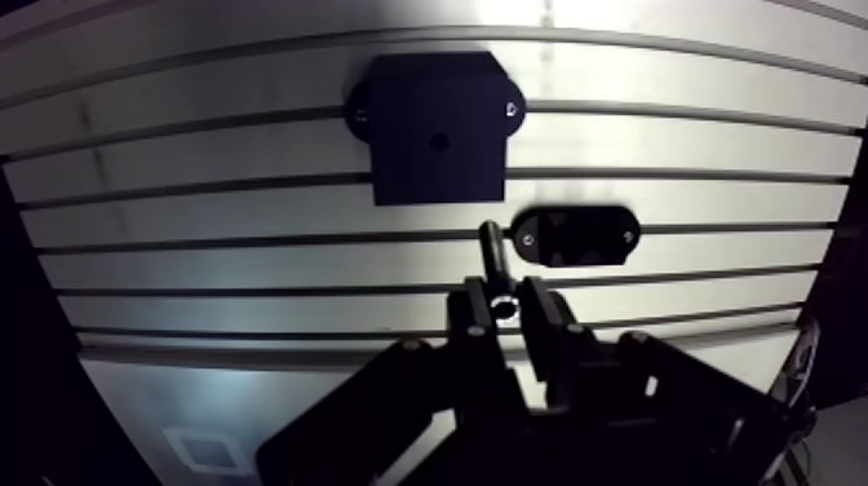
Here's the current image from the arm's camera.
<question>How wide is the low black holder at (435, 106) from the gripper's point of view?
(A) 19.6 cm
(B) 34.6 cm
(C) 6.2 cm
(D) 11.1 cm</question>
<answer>D</answer>
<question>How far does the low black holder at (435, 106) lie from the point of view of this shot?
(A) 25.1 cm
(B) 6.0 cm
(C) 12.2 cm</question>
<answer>A</answer>
